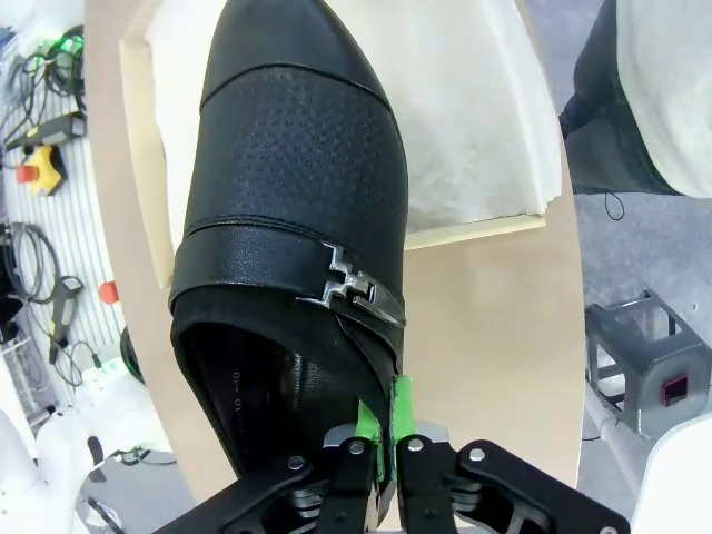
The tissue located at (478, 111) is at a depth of 365 millimeters.
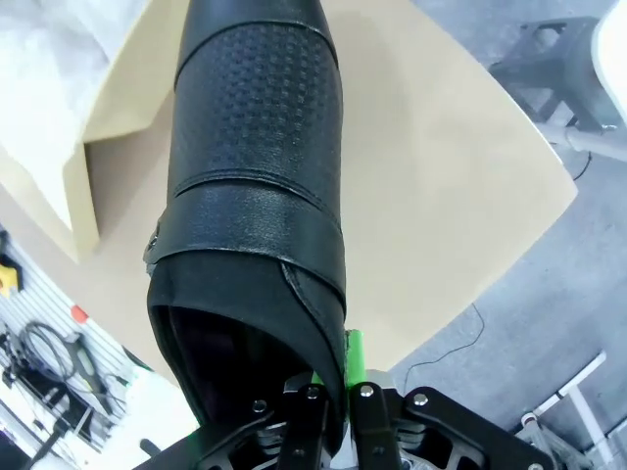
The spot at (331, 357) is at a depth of 103 millimeters.
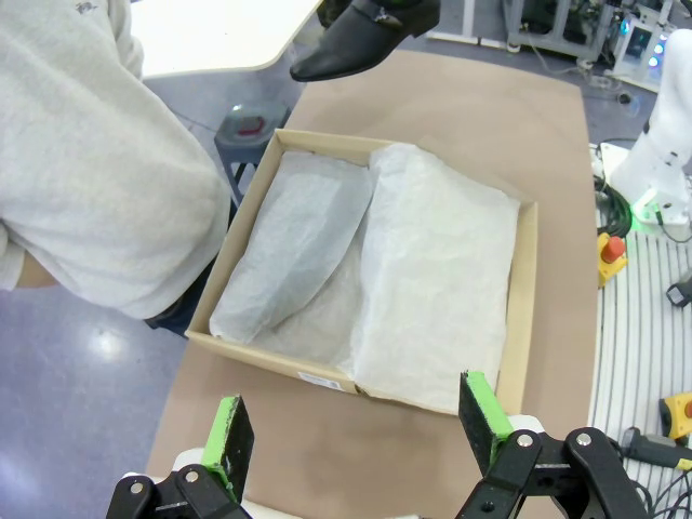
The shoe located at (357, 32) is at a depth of 506 millimeters.
